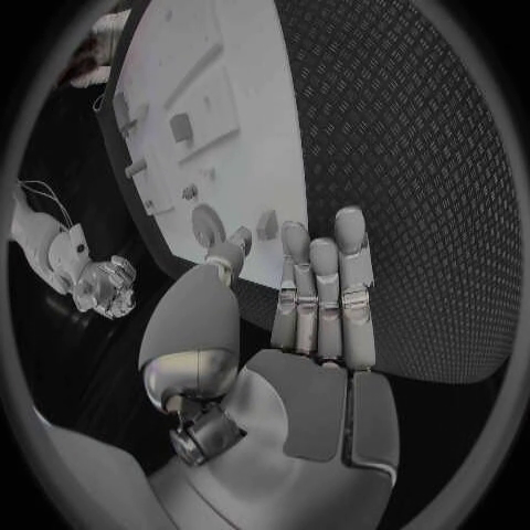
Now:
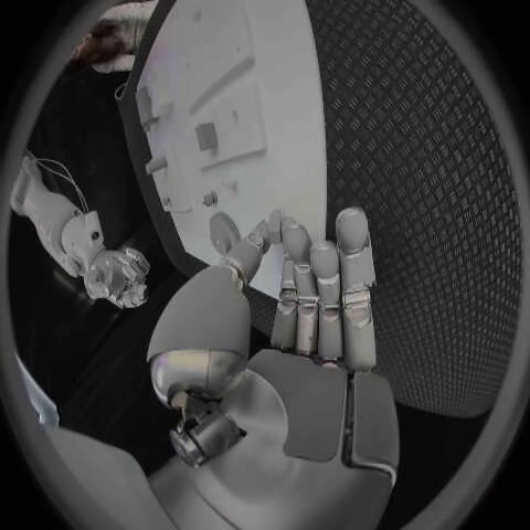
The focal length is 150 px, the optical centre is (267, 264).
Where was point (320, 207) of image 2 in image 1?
[299, 179]
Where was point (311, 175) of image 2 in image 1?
[287, 147]
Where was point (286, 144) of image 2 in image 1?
[259, 121]
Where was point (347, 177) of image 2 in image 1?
[323, 144]
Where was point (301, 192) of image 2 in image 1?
[279, 168]
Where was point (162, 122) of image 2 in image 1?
[139, 123]
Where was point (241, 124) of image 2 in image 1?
[213, 109]
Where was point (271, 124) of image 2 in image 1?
[242, 104]
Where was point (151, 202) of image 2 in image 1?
[135, 208]
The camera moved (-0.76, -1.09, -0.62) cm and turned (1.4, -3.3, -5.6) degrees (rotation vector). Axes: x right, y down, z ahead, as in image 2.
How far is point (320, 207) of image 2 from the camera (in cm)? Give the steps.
Match in image 1: (299, 179)
Lens distortion: too large to triangulate
Estimated depth ≈ 12.2 cm
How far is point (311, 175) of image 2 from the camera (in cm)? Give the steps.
Match in image 1: (287, 147)
Lens distortion: too large to triangulate
Estimated depth ≈ 11.2 cm
